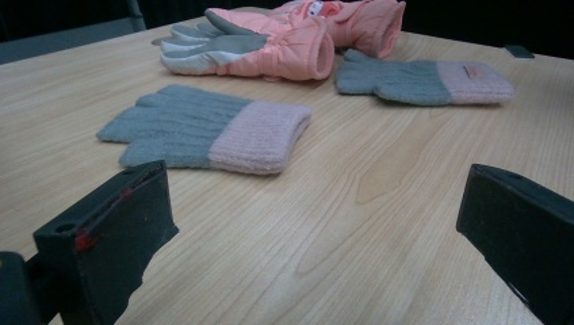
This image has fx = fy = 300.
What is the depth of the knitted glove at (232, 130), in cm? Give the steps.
Physical size ≈ 15.5 cm
Opposite edges: (109, 123), (300, 134)
Size in the image = √((300 − 109)² + (134 − 123)²) = 191 px
Distance from the camera = focal length × physical size ÷ size in the image = 300 × 15.5 ÷ 191 = 24.3 cm
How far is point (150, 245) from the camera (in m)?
0.082
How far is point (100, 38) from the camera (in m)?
1.418
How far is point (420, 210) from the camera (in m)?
0.169
